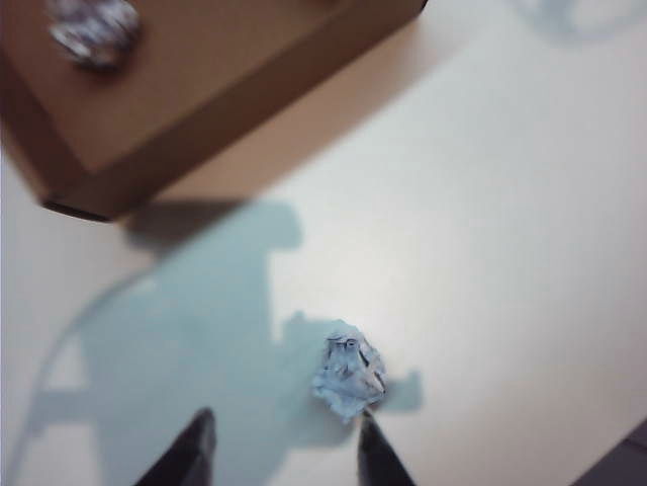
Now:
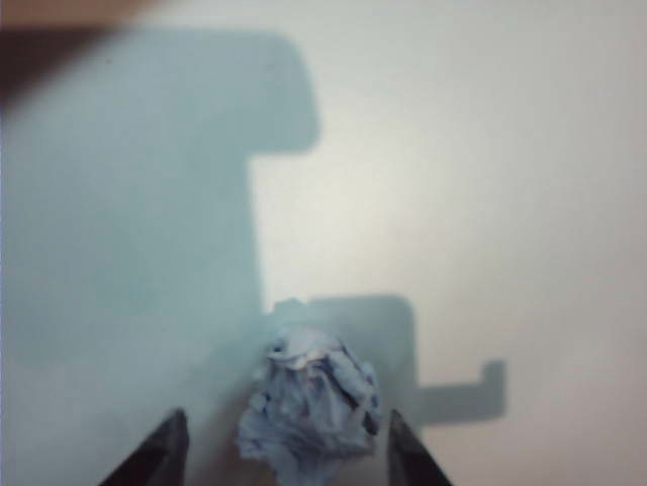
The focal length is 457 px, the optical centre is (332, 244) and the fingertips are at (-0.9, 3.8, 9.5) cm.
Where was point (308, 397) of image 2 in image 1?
[347, 359]
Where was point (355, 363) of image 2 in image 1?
[369, 346]
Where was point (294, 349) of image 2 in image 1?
[340, 333]
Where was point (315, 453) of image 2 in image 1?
[351, 396]
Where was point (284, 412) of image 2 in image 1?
[336, 370]
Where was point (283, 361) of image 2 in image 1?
[335, 339]
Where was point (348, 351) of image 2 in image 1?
[366, 340]
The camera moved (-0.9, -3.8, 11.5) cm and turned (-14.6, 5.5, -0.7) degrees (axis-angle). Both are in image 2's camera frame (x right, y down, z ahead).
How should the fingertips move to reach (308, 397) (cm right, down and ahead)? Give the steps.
Match in image 1: (347, 359)
Lens distortion: small
Without the rotation = (347, 359) rotated by (14.6, -5.5, 0.7) degrees = (302, 240)
Shift in y = 240 − 397 = -157 px
Pixels from centre = 240 − 244 = -4 px
Depth = (focal length × move down − pixels from centre × move ahead) / shift = (457 × (-3.8) − (-4) × 11.5) / (-157) = (-1736.6 − (-46)) / (-157) = -1690.6 / (-157) = 10.8 cm
Right of the camera = (x − centre x) × depth / focal length = (308 − 332) × 10.8 / 457 = -0.6 cm
Down from the camera = (y − centre y) × depth / focal length = (397 − 244) × 10.8 / 457 = 3.6 cm
Offset = (right, down, depth) − fingertips = (-0.6, 3.6, 10.8) − (-0.9, 3.8, 9.5) = (0.3, -0.2, 1.3) cm
Between the fingers? maybe
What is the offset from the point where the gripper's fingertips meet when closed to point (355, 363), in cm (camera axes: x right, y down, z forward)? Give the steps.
Match in image 1: (369, 346)
Lens distortion: small
Without the rotation = (369, 346) rotated by (14.6, -5.5, 0.7) degrees = (324, 228)
Shift in y = 228 − 363 = -135 px
Pixels from centre = 228 − 244 = -16 px
Depth = (focal length × move down − pixels from centre × move ahead) / shift = (457 × (-3.8) − (-16) × 11.5) / (-135) = (-1736.6 − (-184)) / (-135) = -1552.6 / (-135) = 11.5 cm
Right of the camera = (x − centre x) × depth / focal length = (355 − 332) × 11.5 / 457 = 0.6 cm
Down from the camera = (y − centre y) × depth / focal length = (363 − 244) × 11.5 / 457 = 3.0 cm
Offset = (right, down, depth) − fingertips = (0.6, 3.0, 11.5) − (-0.9, 3.8, 9.5) = (1.5, -0.8, 2.0) cm
Between the fingers? no
